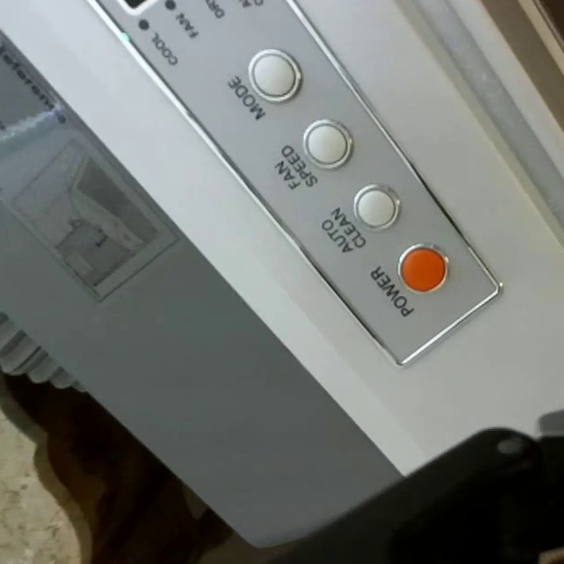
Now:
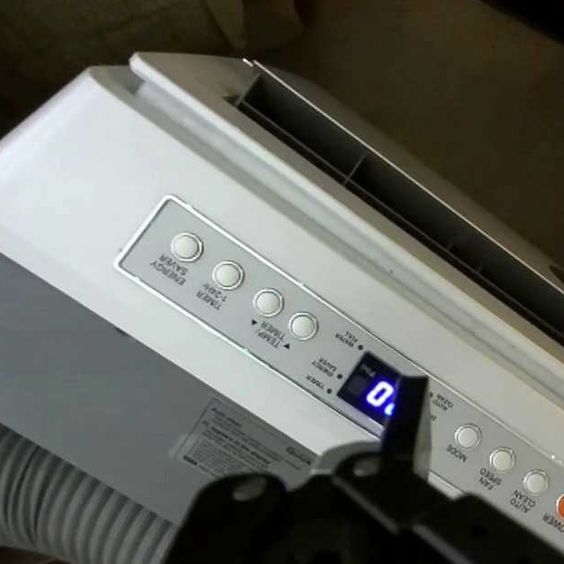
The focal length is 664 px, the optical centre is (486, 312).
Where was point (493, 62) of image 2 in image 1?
out of view
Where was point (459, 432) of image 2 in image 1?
[260, 60]
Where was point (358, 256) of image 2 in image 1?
out of view
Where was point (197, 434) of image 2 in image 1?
out of view
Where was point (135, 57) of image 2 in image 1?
out of view
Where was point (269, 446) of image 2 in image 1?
out of view
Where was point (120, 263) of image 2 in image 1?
out of view
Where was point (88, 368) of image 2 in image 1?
out of view
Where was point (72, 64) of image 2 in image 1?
out of view
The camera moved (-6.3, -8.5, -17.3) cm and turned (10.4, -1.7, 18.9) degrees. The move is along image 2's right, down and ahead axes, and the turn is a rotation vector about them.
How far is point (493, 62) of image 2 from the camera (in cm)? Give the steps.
Same point in image 1: out of view, so can't triangulate
Depth by eye ≈ 114.1 cm
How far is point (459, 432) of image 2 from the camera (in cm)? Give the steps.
Same point in image 1: (260, 60)
Lens distortion: small
Corrected for the turn = (260, 60) rotated by (-10.4, 1.7, -18.9) degrees = (243, 268)
Parallax in x = 243 - 459 = -216 px
Pixels from centre = 243 - 486 = -243 px
Depth = (focal length · move right - pixels from centre · move ahead) / parallax = (664 · (-6.3) - (-243) · (-17.3)) / (-216) = (-4183.2 - 4203.9) / (-216) = -8387.1 / (-216) = 38.8 cm
